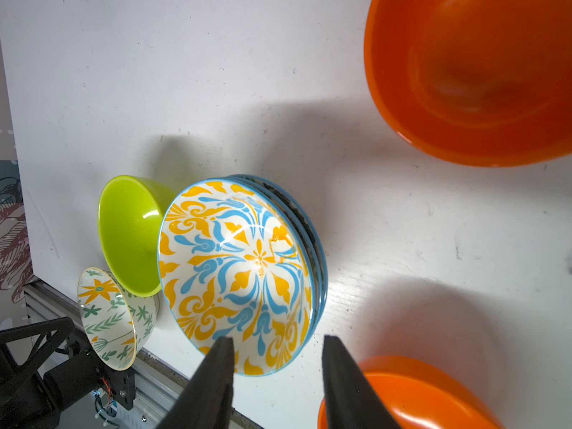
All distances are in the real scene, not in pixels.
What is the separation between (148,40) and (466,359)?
0.391 m

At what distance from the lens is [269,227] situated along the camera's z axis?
0.594 ft

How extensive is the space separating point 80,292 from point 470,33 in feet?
1.439

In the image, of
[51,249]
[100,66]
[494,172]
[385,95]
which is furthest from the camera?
[51,249]

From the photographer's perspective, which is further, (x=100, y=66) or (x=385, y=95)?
(x=100, y=66)

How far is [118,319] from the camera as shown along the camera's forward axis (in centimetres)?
31.3

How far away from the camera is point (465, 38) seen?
0.140m

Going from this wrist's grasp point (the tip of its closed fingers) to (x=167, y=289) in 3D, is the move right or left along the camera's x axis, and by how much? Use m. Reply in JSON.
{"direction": "left", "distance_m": 0.085}

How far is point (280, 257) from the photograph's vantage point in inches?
7.16

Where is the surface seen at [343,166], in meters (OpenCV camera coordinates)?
(0.044, -0.034, 0.186)

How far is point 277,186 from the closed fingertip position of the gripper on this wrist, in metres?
0.086

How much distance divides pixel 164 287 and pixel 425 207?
0.193 m

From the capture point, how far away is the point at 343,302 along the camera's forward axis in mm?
203

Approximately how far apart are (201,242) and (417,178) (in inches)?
6.39

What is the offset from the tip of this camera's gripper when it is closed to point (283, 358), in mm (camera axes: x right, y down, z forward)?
(2, 27, 44)

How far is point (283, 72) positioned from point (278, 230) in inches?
4.71

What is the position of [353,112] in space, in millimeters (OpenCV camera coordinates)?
(48, -69, 177)

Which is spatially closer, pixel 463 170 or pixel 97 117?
pixel 463 170

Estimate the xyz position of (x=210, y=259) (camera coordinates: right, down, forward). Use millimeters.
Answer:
(-61, 34, 192)

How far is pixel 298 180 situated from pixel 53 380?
18.10 inches

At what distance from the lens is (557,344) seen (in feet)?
0.493

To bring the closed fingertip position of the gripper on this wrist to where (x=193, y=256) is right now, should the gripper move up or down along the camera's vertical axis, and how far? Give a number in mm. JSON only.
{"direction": "up", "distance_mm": 20}

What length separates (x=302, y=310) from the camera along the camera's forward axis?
0.139m

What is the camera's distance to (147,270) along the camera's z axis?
0.826 ft

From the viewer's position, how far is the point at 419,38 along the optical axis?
14.2 centimetres

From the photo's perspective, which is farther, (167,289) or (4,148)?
(4,148)

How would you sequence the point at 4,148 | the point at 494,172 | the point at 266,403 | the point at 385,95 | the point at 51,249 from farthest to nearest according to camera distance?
the point at 4,148 > the point at 51,249 > the point at 266,403 > the point at 494,172 > the point at 385,95
